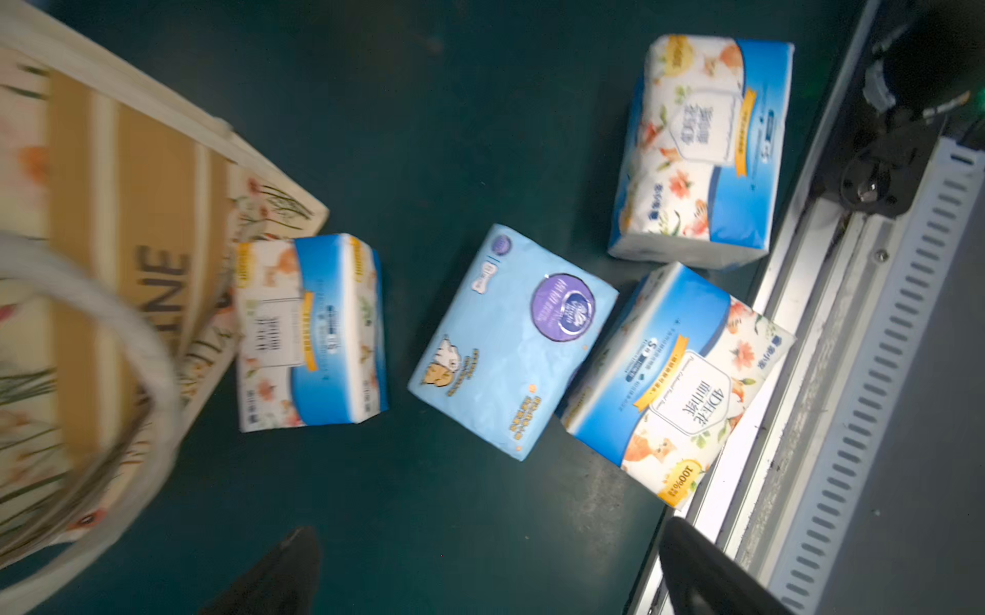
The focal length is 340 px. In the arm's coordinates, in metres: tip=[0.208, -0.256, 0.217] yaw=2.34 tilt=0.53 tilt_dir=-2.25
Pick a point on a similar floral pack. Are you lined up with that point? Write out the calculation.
Similar floral pack: pixel (309, 329)
Spot straight below the gripper: (502, 412)
Offset right in the image ≈ -0.133 m
Offset up in the image ≈ 0.055 m
Image right, in the arm's axes = (cos(yaw), sin(yaw)) = (cos(2.34), sin(2.34)) = (-0.696, 0.718)
Image up, in the arm's axes = (-sin(yaw), cos(yaw)) = (-0.718, -0.696)
Move = offset right * image right + offset up * image up = -0.133 * (-0.696, 0.718) + 0.055 * (-0.718, -0.696) = (0.053, -0.134) m
Target = tip + move = (0.208, -0.256) + (0.053, -0.134) = (0.261, -0.390) m
Distance to move = sqrt(0.053^2 + (-0.134)^2) = 0.144 m
Lined up (within 0.02 m)? 0.144 >= 0.02, so no
